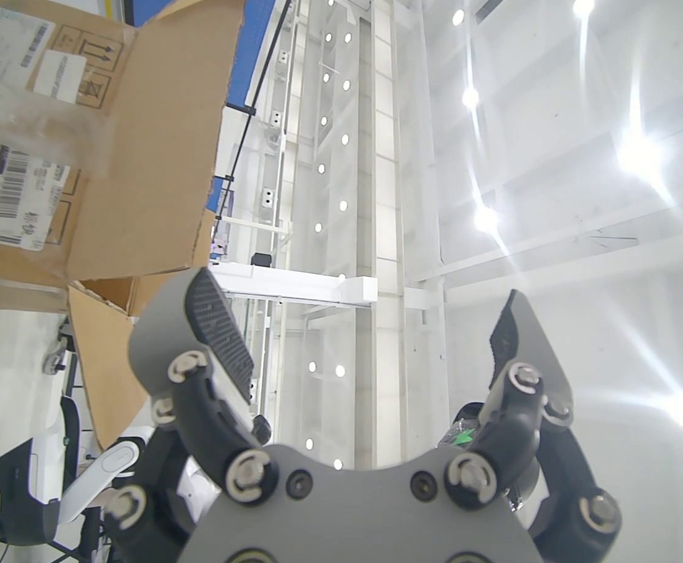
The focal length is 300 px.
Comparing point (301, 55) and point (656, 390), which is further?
point (301, 55)

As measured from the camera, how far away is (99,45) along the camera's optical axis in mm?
228

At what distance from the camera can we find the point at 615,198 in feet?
9.32

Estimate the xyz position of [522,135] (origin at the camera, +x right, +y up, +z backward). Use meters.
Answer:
(2.290, 1.868, -3.520)

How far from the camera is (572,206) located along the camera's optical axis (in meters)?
3.21

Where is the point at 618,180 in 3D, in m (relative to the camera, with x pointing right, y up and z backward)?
(2.949, 1.085, -2.807)

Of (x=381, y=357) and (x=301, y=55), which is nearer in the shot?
(x=381, y=357)

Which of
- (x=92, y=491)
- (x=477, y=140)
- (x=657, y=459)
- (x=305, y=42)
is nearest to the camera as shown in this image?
(x=92, y=491)

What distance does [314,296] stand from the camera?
207.01 inches

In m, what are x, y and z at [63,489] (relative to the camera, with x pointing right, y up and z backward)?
(-1.454, -1.088, -1.497)

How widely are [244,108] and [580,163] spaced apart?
3741 mm

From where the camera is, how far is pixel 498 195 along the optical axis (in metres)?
3.74

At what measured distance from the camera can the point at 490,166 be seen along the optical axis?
12.593 ft

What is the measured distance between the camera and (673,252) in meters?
2.45

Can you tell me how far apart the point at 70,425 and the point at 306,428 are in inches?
199.52

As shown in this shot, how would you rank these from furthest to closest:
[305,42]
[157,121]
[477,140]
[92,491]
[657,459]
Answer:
[305,42], [477,140], [657,459], [92,491], [157,121]

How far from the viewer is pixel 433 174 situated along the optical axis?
4.65m

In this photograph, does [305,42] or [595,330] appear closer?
[595,330]

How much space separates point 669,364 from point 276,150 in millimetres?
7085

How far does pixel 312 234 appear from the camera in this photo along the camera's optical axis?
6547 mm

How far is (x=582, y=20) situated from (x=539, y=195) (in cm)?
200.9

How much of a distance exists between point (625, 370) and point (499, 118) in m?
3.42

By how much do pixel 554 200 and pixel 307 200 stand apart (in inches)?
186.36
